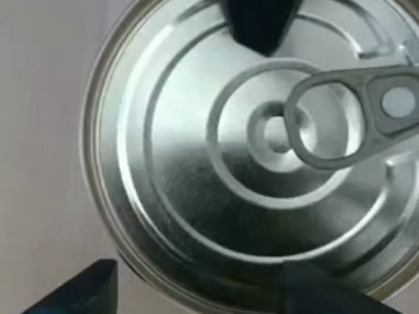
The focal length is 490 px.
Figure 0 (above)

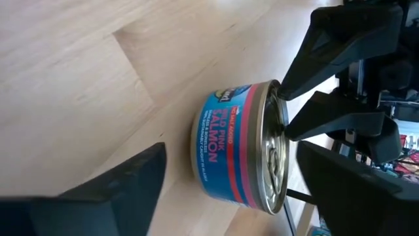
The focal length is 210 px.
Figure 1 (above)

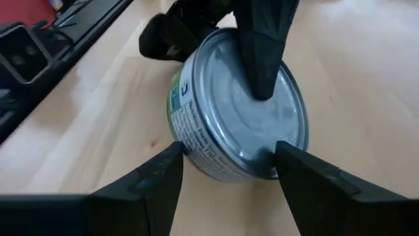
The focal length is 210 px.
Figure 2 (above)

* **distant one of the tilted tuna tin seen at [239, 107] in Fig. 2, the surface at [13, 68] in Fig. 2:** the surface at [13, 68] in Fig. 2
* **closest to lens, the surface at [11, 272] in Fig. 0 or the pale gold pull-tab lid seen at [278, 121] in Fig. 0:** the pale gold pull-tab lid seen at [278, 121] in Fig. 0
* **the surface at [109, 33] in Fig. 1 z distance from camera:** 10.0 centimeters
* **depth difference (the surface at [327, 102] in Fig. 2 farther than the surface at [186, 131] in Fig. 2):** 7.3 centimeters
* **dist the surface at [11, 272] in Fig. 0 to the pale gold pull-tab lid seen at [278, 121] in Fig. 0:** 8.8 centimeters
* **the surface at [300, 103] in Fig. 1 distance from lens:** 34.2 centimeters
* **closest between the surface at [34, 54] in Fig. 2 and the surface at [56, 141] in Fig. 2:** the surface at [56, 141] in Fig. 2
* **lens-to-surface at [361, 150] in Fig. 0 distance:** 9.8 centimeters
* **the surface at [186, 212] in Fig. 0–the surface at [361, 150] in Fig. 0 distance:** 3.6 centimeters
